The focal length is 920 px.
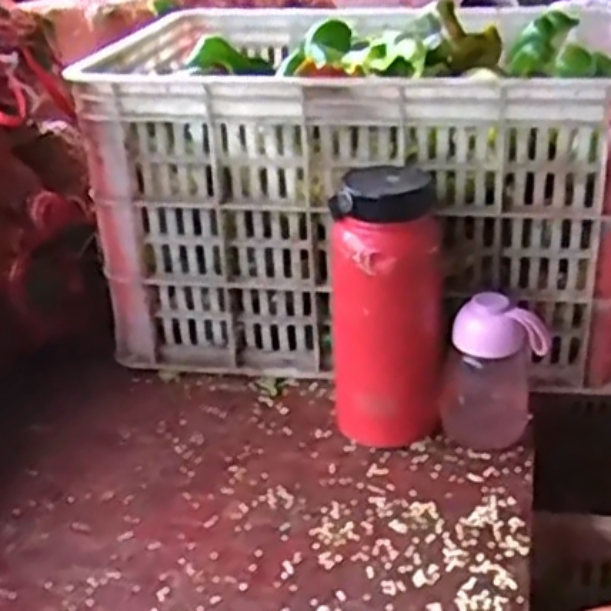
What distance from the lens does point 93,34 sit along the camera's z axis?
135.2 cm

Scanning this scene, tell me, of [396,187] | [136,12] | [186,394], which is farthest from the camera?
[136,12]

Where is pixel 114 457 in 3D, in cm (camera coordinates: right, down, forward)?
(-16.1, 12.9, 78.4)

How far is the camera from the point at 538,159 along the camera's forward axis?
74.2 centimetres

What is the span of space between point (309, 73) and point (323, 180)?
9.3 cm

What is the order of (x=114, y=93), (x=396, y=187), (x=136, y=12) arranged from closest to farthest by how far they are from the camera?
(x=396, y=187)
(x=114, y=93)
(x=136, y=12)

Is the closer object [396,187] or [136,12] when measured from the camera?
[396,187]

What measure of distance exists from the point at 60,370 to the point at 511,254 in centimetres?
43.3

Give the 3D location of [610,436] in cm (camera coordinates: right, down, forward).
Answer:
(37.9, 16.2, 112.9)

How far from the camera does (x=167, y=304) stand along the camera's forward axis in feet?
2.854

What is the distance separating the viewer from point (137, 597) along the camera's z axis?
636 mm

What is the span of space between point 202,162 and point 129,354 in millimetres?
221

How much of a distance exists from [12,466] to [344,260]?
0.327m

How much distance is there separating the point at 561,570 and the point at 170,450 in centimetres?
34.6

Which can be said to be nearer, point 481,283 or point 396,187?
point 396,187

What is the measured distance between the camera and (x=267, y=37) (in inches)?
41.87

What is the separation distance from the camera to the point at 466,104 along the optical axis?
72.3cm

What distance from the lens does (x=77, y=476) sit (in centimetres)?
76.5

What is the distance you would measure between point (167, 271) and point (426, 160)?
259 mm

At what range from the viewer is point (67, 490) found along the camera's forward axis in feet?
2.460

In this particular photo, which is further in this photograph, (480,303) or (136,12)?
(136,12)

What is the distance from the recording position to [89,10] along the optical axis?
1330 millimetres

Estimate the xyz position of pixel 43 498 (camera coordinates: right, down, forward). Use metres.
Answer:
(-0.207, 0.153, 0.737)
